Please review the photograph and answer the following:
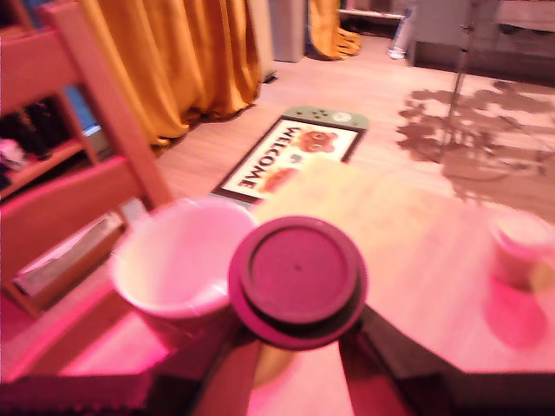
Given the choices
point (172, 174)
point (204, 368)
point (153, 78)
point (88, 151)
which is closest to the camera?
point (204, 368)

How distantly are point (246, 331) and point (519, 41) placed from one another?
2408mm

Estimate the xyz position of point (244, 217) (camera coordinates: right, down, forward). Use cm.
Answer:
(-2.1, 0.3, 23.4)

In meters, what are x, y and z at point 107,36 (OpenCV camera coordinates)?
(-0.568, -0.574, 1.290)

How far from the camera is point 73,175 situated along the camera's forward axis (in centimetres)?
40.0

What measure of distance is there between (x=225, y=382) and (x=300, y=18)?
8.144ft

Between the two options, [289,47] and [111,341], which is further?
[289,47]

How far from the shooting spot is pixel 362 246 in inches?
12.13

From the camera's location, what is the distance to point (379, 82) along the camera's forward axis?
2131mm

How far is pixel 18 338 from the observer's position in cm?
106.9

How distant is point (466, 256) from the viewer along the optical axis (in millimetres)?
290

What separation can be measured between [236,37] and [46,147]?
0.965 metres

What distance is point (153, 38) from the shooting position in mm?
1465

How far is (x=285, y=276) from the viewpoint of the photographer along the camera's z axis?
0.317ft

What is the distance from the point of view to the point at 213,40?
166.2 centimetres

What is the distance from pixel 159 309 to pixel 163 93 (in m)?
1.539

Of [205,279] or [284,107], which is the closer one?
[205,279]

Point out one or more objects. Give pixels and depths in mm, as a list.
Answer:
- dark capsule [297,279]: 96 mm
